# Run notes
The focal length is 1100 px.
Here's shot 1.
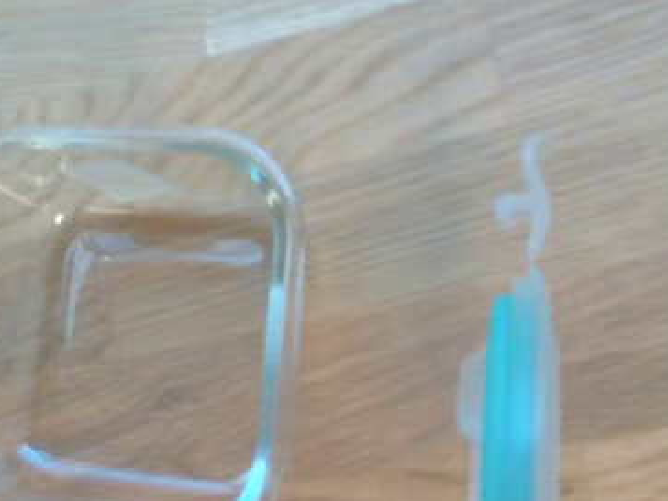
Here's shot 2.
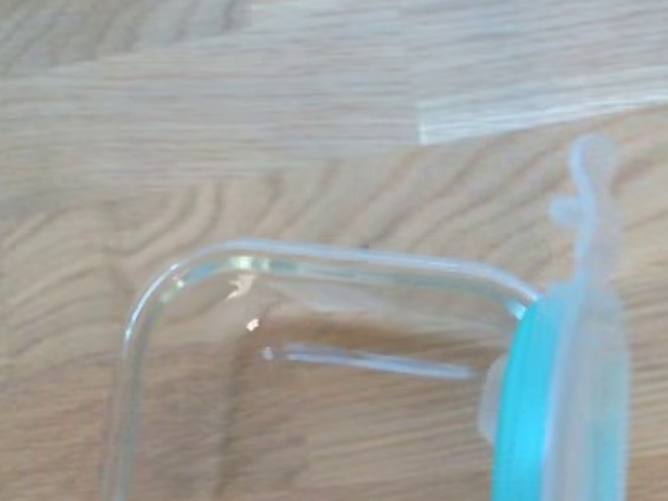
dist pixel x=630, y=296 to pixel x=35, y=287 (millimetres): 194
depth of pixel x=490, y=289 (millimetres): 343
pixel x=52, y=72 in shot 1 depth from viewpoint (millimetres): 412
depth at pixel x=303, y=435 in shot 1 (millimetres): 364
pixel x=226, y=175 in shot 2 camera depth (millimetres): 366
